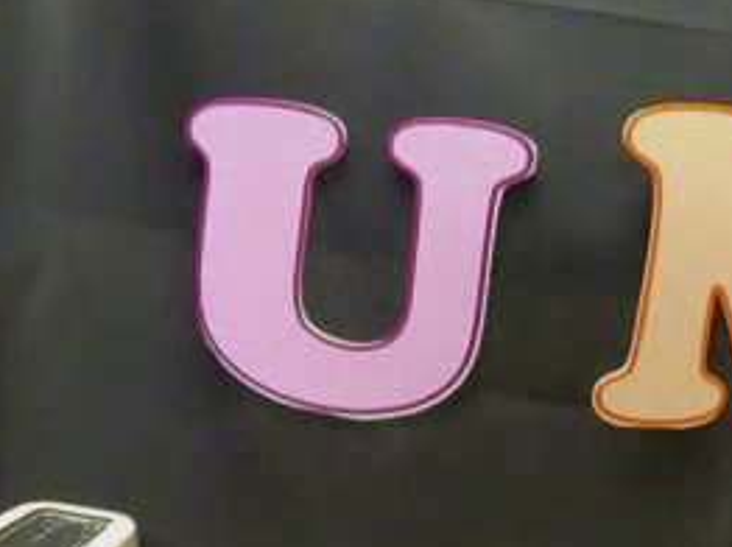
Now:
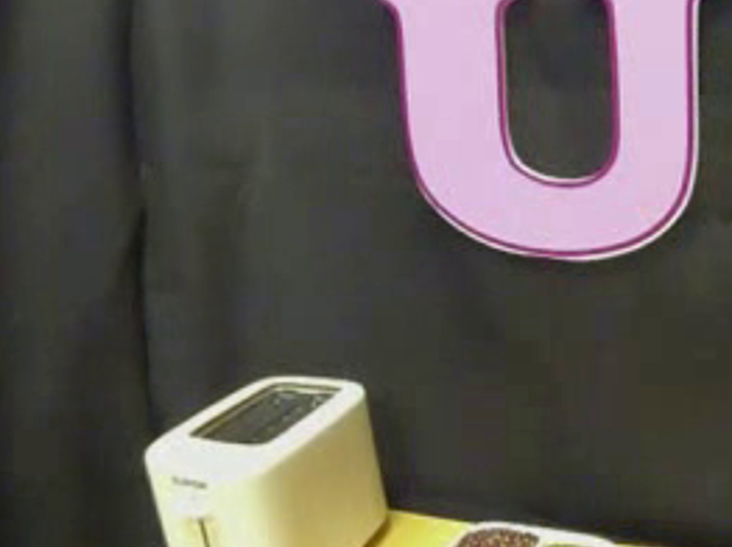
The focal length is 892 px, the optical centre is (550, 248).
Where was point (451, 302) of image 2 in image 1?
[223, 446]
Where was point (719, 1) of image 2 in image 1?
[521, 194]
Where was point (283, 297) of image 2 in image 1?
[48, 425]
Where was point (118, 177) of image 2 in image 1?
out of view
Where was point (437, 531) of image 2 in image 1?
out of view
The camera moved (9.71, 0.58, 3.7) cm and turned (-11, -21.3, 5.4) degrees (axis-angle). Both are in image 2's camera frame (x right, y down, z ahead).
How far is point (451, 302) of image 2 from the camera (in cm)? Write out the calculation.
Same point in image 1: (223, 446)
Lens distortion: too large to triangulate
Depth ≈ 73.3 cm
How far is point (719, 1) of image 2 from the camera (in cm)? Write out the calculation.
Same point in image 1: (521, 194)
Lens distortion: too large to triangulate
Depth ≈ 61.5 cm
